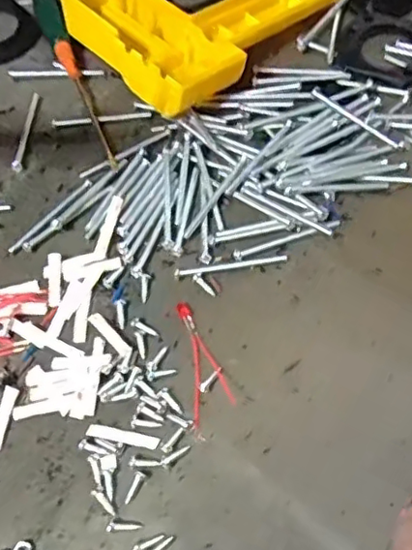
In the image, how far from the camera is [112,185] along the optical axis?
0.332 m

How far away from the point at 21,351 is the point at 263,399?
11.8 centimetres

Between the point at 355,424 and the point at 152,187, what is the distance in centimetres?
16.4

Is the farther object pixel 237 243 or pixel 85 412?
pixel 237 243

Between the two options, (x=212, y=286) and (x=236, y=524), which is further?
(x=212, y=286)

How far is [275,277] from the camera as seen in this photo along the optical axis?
0.295 meters

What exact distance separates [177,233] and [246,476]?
5.09 inches

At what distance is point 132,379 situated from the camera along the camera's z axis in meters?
0.270

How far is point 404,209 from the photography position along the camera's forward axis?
31.0 cm

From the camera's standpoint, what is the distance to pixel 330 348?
27.2 centimetres

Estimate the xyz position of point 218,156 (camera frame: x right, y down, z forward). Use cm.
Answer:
(0.7, -6.4, 33.5)

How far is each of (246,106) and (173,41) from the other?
60 mm

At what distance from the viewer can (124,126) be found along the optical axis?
35.8cm

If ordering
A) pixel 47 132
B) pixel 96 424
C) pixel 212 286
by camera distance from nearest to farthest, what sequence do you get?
1. pixel 96 424
2. pixel 212 286
3. pixel 47 132

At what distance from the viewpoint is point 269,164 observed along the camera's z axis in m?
0.325

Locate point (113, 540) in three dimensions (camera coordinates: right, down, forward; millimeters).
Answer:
(-39, 109, 234)

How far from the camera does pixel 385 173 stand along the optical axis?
0.318m

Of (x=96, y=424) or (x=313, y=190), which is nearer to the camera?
(x=96, y=424)

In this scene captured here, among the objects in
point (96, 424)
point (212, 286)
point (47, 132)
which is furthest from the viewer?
point (47, 132)

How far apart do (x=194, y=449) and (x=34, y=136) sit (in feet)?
0.692

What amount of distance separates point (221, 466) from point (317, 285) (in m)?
0.102

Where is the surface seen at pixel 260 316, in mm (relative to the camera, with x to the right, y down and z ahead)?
(27, 20, 286)

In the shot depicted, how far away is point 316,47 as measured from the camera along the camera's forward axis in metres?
0.373
